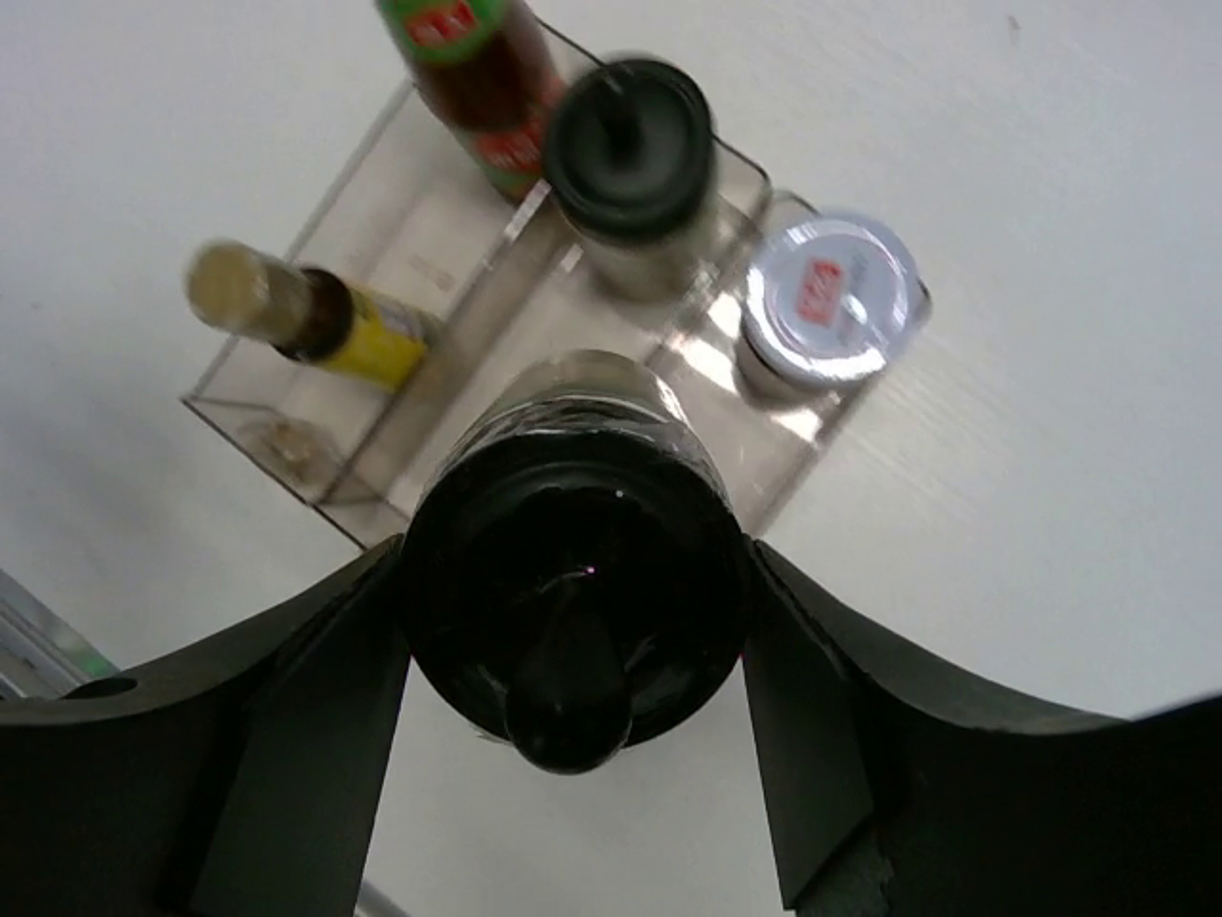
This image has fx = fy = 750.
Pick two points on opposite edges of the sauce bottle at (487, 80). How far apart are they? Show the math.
True span ≈ 4.8 cm
Edge pixels: (431, 109), (547, 50)
Apparent span = √((547 - 431)² + (109 - 50)²) = 130 px
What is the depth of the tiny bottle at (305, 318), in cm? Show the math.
True span ≈ 3.4 cm
Edge pixels: (289, 358), (325, 271)
Apparent span = √((325 - 289)² + (358 - 271)²) = 94 px
Depth = focal length · true span / apparent span = 750 · 3.4 / 94 = 27.1 cm
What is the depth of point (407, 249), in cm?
38.3
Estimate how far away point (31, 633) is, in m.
0.415
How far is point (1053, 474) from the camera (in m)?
0.342
